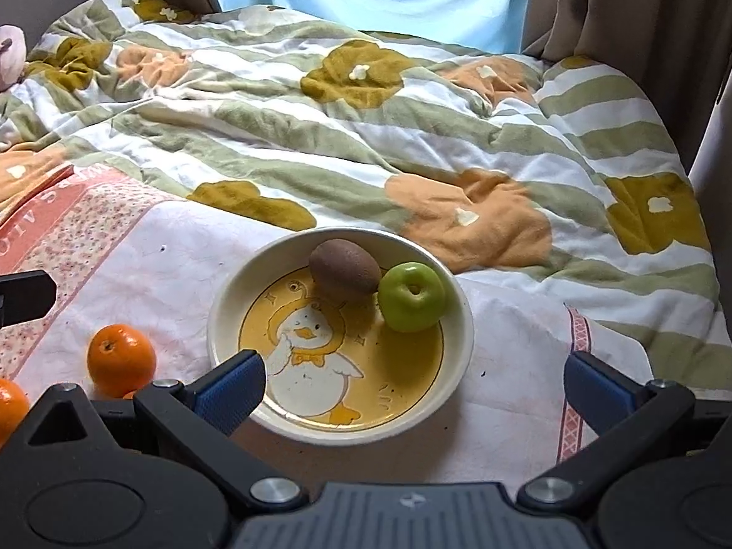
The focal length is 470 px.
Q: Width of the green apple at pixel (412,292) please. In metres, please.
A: About 0.051 metres.
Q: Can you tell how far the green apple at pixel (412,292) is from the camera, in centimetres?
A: About 35.6 centimetres.
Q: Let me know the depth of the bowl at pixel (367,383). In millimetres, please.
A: About 338 millimetres.
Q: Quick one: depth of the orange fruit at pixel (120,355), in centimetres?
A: About 29.0 centimetres.
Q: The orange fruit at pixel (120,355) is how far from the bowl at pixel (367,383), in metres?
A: About 0.189 metres.
